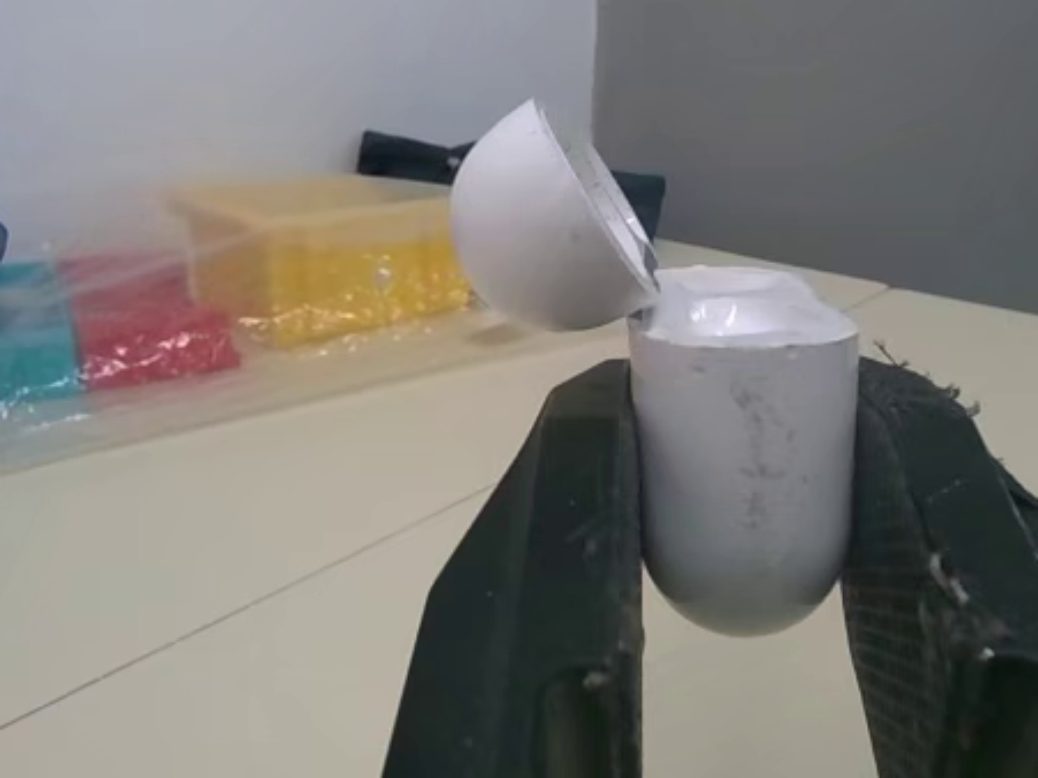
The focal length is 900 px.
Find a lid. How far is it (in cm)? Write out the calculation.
Position in the image: (555, 252)
Edges: (485, 134), (597, 325)
Span in the image = sqrt((597 - 485)^2 + (325 - 134)^2) = 221 px
Physical span: about 2.0 cm
Distance from the camera = focal length * physical span / span in the image = 900 * 2.0 / 221 = 8.1 cm
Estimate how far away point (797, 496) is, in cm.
7.6
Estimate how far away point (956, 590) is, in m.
0.061
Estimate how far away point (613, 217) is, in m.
0.082
